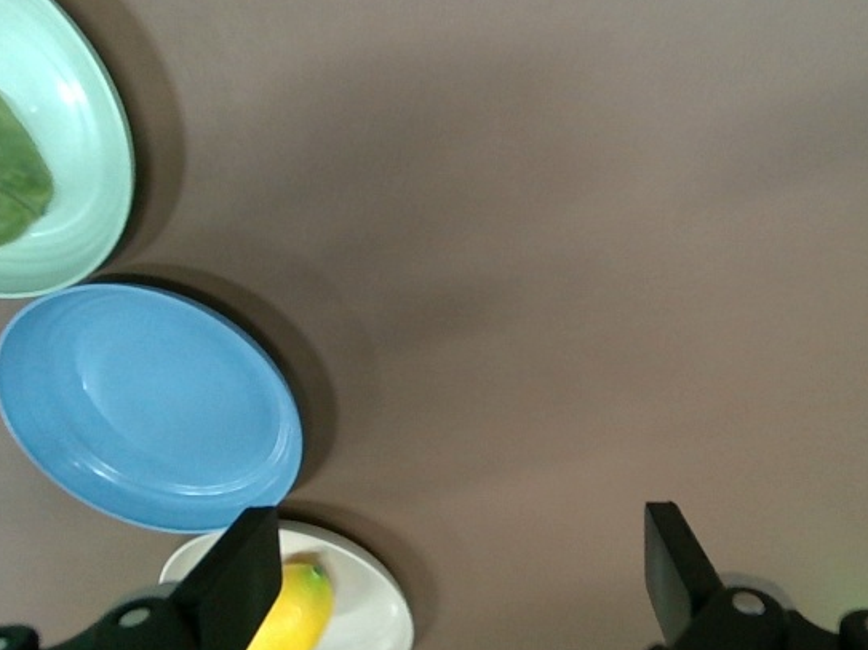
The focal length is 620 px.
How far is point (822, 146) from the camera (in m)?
0.321
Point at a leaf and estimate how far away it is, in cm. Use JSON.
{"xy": [19, 176], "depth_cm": 33.1}
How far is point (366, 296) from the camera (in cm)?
37.8
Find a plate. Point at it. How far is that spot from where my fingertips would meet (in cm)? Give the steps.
Where the fingertips would meet: pixel (465, 511), depth ≈ 16.4 cm
Plate: pixel (141, 400), depth ≈ 40.8 cm
Ahead = object depth - fingertip depth = 40.8 - 16.4 = 24.4 cm
Right of the fingertips ≈ -23.2 cm
Down from the fingertips ≈ 1.6 cm
Distance = sqrt(ahead^2 + right^2 + down^2) = sqrt(24.4^2 + (-23.2)^2 + 1.6^2) = 33.7 cm
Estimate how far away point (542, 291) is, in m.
0.369
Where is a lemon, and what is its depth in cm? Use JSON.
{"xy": [290, 631], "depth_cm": 43.2}
